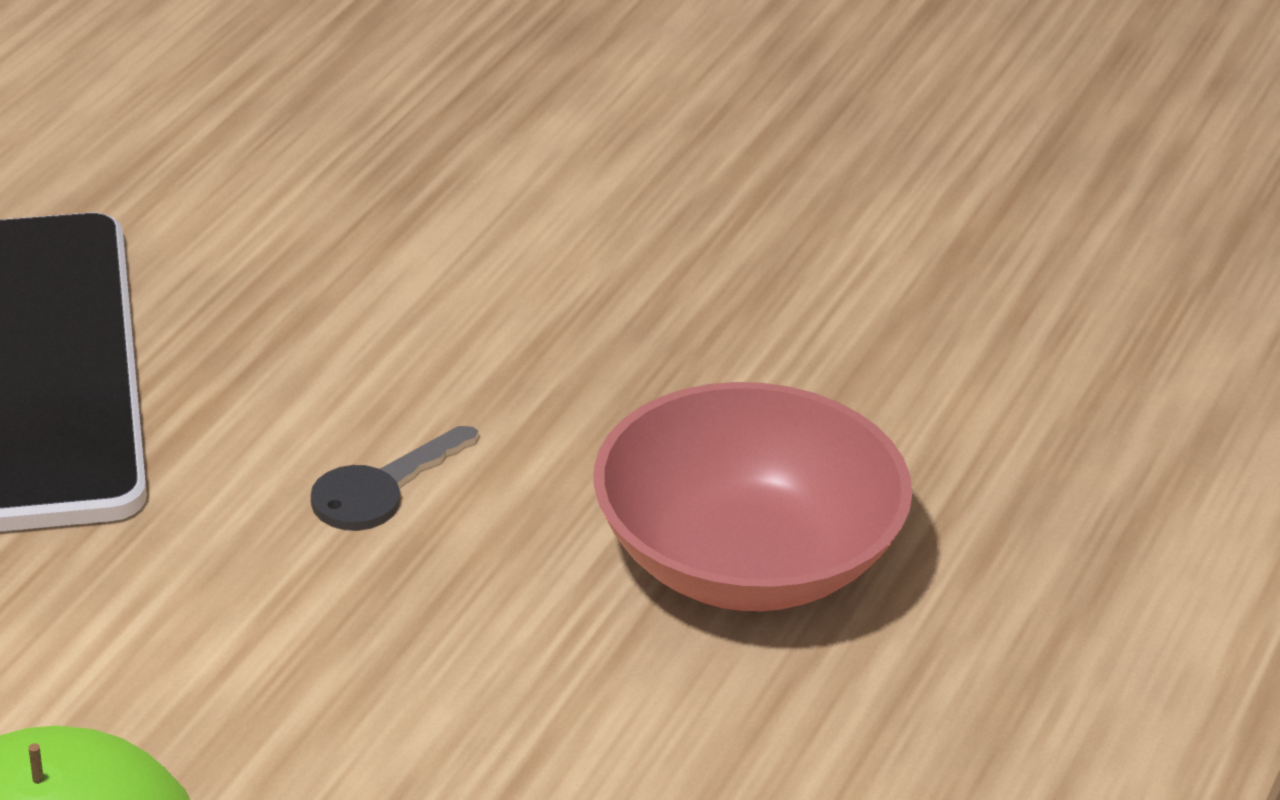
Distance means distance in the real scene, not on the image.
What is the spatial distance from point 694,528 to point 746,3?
0.296 meters

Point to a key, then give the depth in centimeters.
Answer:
[377,487], 84.4 centimeters

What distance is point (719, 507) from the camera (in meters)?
0.841

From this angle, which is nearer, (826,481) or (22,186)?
(826,481)

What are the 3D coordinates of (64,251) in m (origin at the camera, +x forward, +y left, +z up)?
(0.920, 0.178, 0.046)

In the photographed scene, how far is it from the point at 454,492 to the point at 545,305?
9.4 cm

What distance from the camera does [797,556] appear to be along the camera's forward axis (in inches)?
32.50

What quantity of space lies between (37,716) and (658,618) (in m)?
0.168

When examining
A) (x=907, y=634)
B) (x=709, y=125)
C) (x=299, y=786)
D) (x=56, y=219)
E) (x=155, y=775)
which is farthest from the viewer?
(x=709, y=125)

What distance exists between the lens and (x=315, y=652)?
0.794m

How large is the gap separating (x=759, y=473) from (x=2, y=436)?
0.216 meters

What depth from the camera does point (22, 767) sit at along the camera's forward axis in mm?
664

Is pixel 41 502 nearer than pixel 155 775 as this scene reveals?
No

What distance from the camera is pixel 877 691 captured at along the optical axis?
0.790 m

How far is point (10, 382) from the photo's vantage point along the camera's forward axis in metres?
0.868

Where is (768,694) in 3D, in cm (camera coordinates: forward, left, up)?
(78.8, -3.4, -7.8)

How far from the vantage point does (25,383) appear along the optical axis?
868mm

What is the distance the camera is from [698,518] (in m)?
0.837
